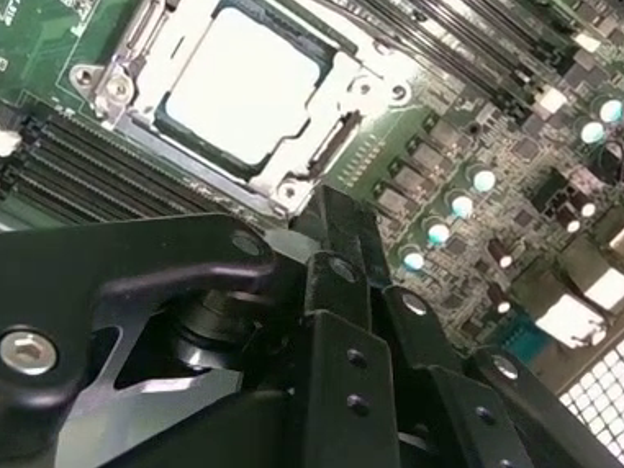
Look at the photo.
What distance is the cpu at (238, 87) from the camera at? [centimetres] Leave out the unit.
22.2
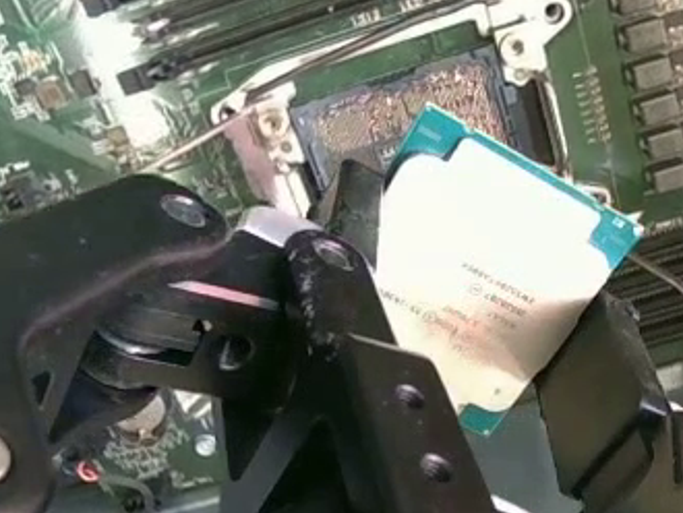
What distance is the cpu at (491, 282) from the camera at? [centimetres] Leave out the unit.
14.4
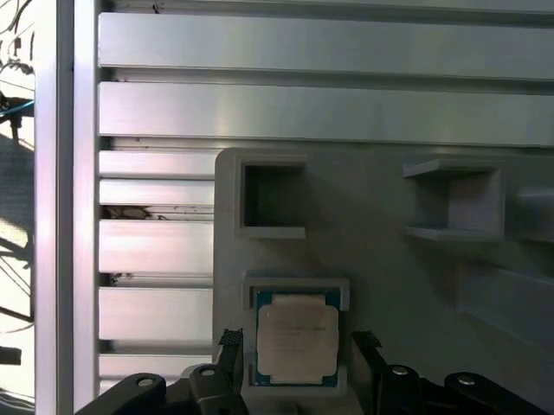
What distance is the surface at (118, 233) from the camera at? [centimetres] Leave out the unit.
19.9
